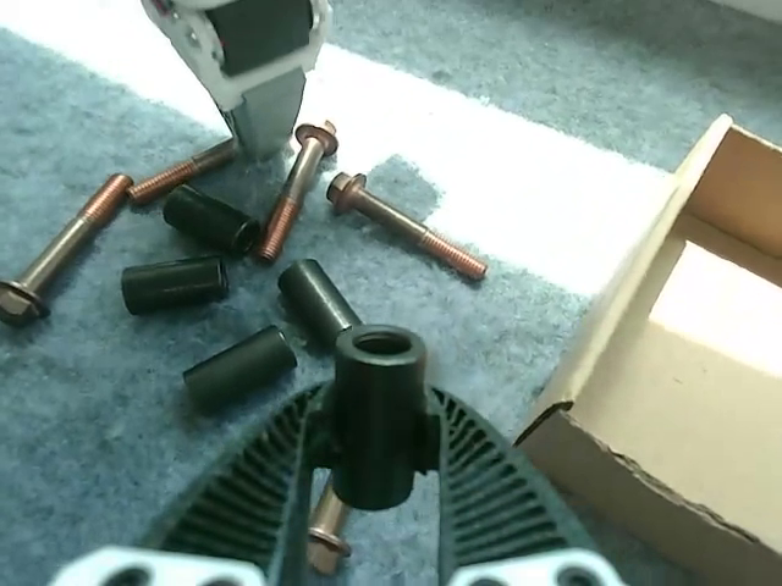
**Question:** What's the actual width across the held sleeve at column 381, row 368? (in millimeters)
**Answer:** Close to 20 millimeters.

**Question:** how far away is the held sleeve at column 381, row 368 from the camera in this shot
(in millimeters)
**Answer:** I'd say 107 millimeters.

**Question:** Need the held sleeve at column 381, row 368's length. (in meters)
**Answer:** 0.04 meters end to end.

